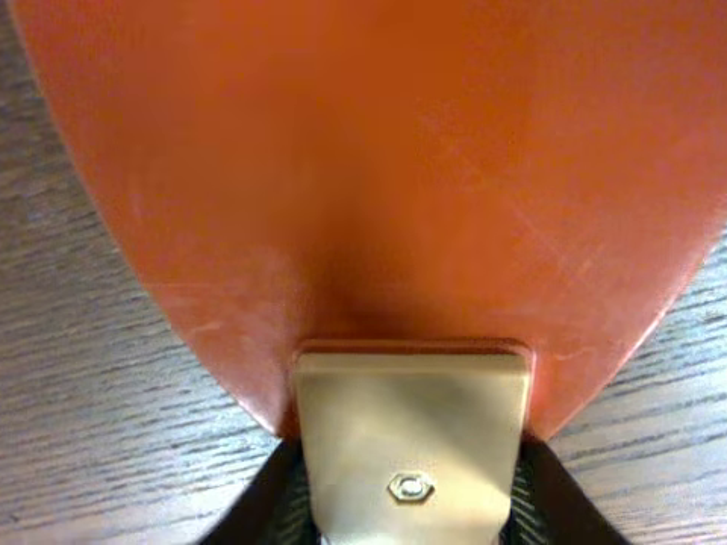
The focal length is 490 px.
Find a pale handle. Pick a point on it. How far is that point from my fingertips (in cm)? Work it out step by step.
Where the fingertips would meet: at (410, 447), depth ≈ 9.5 cm
Pale handle: at (411, 424), depth ≈ 6.8 cm
Forward = object depth - fingertip depth = 6.8 - 9.5 = -2.7 cm
Right of the fingertips ≈ 0.0 cm
Down from the fingertips ≈ -1.3 cm
Distance = sqrt(forward^2 + right^2 + down^2) = sqrt((-2.7)^2 + 0.0^2 + (-1.3)^2) = 3.0 cm
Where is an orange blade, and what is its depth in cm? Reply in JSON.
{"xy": [430, 167], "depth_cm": 6.3}
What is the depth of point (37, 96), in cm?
7.0
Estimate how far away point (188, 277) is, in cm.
7.0
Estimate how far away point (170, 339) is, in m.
0.088
